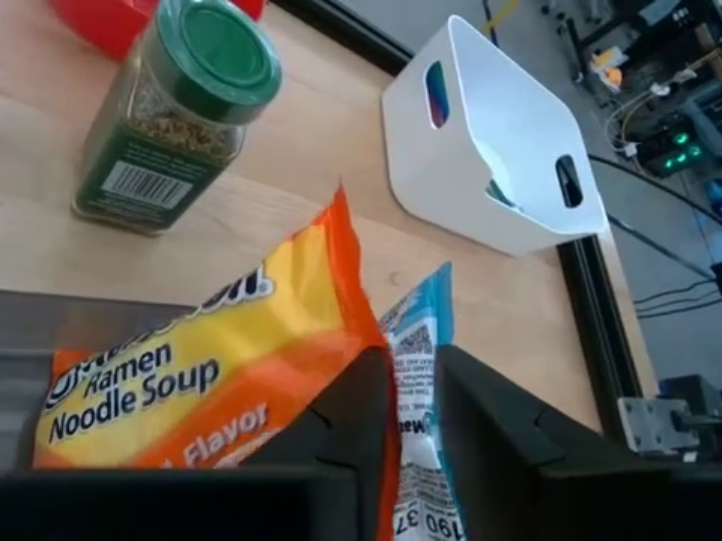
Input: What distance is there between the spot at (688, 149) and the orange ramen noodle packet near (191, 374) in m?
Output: 5.192 metres
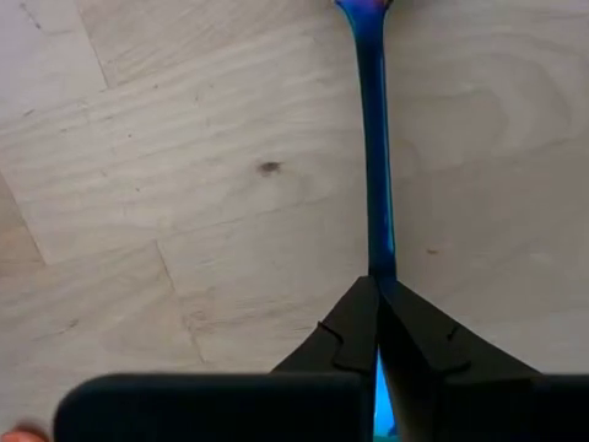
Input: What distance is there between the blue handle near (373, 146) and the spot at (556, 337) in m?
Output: 0.076 metres
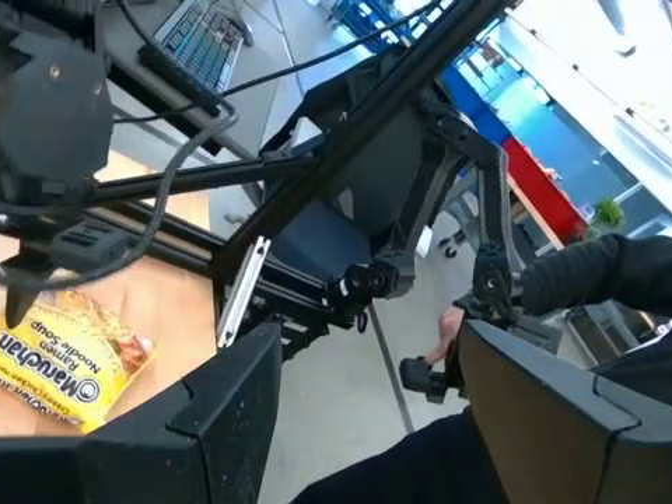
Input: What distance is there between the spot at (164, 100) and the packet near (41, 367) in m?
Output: 0.519 metres
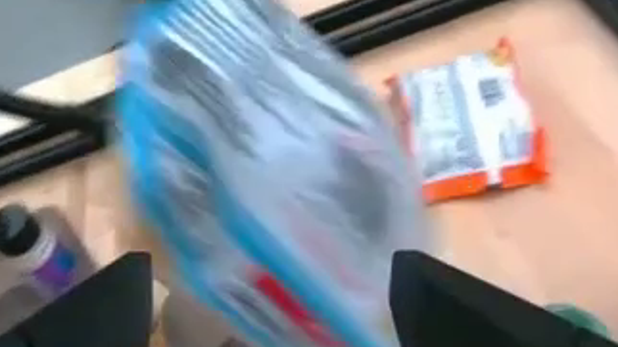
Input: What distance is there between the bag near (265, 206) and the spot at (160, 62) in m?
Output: 0.037 metres
